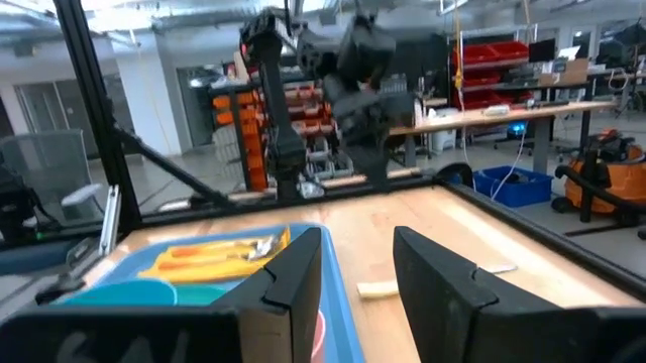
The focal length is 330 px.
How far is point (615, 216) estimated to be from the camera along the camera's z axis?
85.56 inches

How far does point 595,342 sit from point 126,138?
30.74 inches

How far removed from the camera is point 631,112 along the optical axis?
3.704 m

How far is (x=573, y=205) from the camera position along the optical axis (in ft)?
7.775

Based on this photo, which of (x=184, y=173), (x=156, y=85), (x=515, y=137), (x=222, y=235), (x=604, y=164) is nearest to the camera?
(x=222, y=235)

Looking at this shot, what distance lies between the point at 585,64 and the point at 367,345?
149.20 inches

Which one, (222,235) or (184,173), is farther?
(184,173)

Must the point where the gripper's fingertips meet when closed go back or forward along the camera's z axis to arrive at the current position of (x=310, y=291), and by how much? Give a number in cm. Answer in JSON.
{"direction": "back", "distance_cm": 3.1}

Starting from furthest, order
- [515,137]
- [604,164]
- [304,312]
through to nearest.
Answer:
[515,137]
[604,164]
[304,312]

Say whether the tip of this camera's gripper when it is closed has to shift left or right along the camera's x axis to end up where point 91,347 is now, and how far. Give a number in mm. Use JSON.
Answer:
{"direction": "left", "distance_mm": 37}

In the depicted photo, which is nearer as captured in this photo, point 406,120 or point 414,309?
point 414,309

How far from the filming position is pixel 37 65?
398.7 cm

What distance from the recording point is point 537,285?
0.390 m

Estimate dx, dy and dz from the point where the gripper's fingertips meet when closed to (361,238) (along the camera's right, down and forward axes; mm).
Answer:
(56, 82, 469)

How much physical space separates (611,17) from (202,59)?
5.520 metres

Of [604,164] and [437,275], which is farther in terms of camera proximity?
[604,164]

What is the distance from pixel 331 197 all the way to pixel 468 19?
4600 mm

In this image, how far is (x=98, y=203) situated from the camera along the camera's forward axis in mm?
1645

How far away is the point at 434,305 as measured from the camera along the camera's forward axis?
0.075 metres

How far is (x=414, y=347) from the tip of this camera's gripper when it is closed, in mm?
271

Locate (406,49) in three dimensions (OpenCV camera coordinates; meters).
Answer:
(0.914, -1.469, 3.633)

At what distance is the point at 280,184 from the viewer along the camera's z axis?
767mm

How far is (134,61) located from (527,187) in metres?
4.942

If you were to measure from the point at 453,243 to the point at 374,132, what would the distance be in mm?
236

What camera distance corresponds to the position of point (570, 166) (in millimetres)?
2333

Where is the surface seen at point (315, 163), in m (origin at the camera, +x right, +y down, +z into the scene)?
(-0.060, -0.120, 2.217)

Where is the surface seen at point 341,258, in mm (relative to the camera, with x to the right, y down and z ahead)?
(27, 121, 514)
